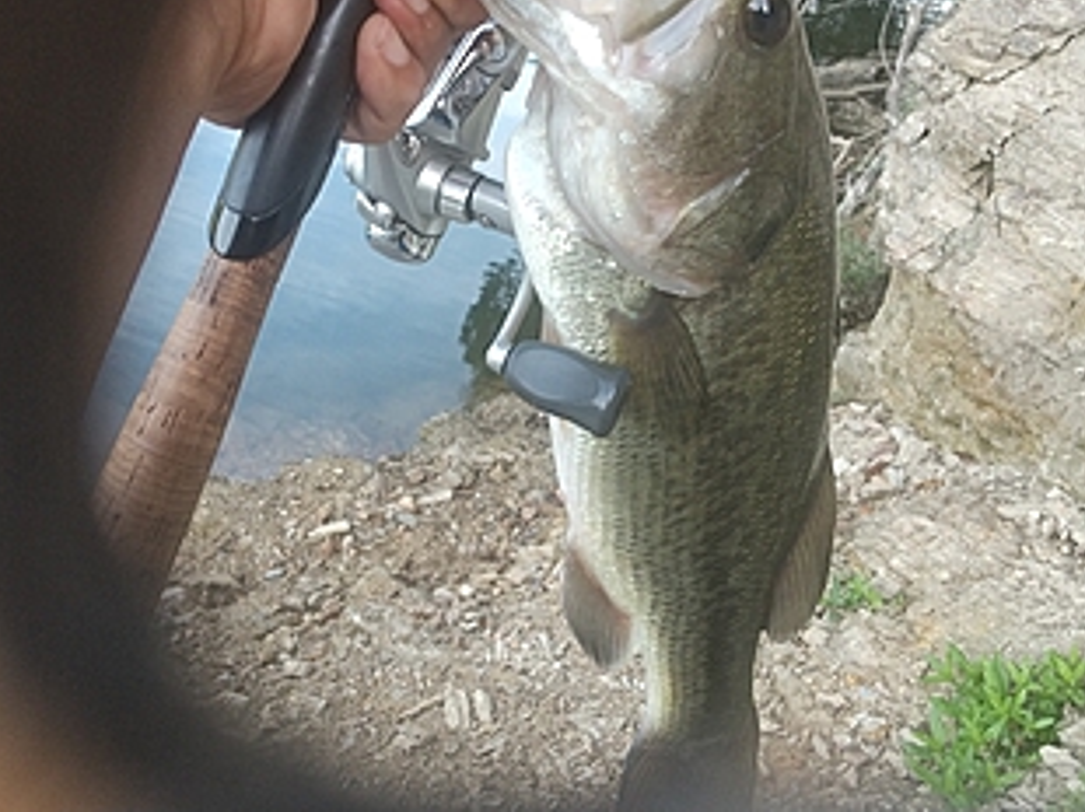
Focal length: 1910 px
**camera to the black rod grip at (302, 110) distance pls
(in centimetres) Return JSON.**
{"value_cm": 55.0}

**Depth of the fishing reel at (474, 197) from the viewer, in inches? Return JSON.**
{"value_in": 25.5}

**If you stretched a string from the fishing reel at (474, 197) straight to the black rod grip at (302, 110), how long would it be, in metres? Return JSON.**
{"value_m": 0.109}

